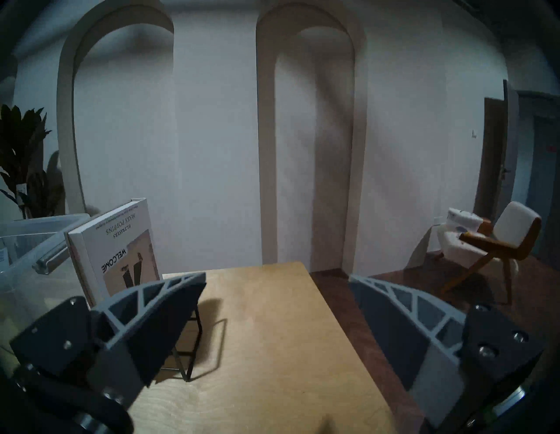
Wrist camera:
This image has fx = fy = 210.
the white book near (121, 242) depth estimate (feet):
1
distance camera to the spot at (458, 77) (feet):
6
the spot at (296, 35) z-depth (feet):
4
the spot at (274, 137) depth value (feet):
5
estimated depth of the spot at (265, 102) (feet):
5
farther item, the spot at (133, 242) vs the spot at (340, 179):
spot at (340, 179)
